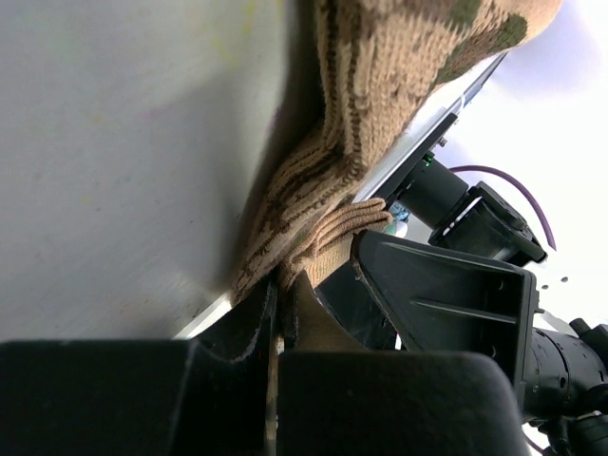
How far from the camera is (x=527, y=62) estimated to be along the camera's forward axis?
1.744 feet

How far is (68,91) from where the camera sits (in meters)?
0.032

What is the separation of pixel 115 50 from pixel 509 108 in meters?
0.680

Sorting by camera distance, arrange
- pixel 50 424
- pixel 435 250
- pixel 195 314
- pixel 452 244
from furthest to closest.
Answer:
1. pixel 452 244
2. pixel 435 250
3. pixel 195 314
4. pixel 50 424

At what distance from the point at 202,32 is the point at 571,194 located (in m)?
0.729

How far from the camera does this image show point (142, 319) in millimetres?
86

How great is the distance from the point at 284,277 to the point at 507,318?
10.3 cm

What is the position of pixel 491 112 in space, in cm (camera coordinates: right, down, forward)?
(31.4, -19.6, 61.2)

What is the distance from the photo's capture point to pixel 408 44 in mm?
67

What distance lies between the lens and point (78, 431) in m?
0.029

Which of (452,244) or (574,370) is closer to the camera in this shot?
(574,370)

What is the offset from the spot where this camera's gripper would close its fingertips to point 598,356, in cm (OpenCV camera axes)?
(19.6, 6.4, 8.7)

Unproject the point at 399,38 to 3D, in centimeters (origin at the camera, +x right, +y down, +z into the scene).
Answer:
(1.7, -3.4, 6.5)

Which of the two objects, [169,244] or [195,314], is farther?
[195,314]

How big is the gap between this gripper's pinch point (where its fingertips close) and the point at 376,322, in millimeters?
87

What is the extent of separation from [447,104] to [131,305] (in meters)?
0.368

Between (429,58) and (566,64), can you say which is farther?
(566,64)

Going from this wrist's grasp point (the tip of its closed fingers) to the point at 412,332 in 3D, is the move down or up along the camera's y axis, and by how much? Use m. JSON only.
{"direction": "down", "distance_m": 0.023}

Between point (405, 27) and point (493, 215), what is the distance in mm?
340

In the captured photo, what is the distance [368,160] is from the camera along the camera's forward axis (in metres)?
0.085

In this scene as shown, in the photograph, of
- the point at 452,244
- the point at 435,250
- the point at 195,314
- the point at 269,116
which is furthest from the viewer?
the point at 452,244

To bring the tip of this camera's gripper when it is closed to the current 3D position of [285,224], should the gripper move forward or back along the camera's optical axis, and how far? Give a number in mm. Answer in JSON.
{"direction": "back", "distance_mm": 52}

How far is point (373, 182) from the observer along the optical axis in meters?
0.293

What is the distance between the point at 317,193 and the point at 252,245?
32mm

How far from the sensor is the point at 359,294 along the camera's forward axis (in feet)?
0.684

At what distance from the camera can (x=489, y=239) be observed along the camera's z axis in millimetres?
358

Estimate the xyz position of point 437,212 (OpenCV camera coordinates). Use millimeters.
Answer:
(144, -19, 395)
